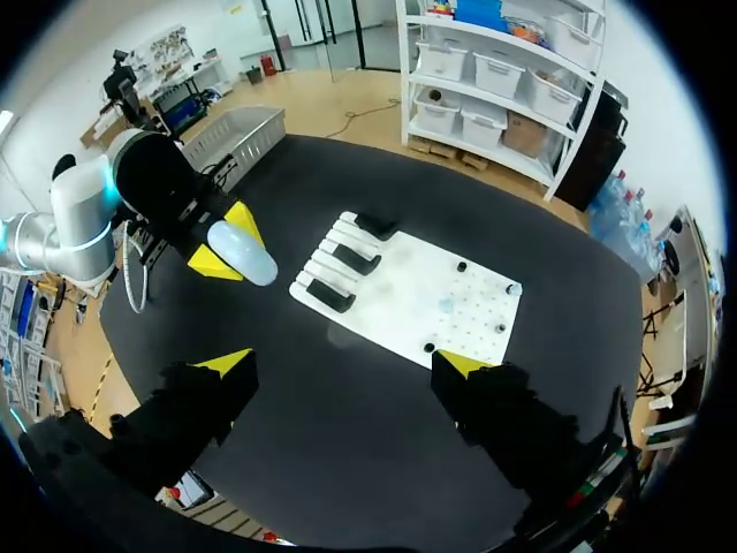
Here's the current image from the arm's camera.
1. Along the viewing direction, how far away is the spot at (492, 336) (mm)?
Estimated at 266 millimeters.
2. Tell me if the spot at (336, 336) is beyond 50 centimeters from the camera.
No
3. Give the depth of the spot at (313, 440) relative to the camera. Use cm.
24 centimeters or so.
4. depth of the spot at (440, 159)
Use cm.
It's about 151 centimeters away.
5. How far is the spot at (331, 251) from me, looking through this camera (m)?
The spot at (331, 251) sits about 0.35 meters away.
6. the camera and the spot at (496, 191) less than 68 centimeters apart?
Yes
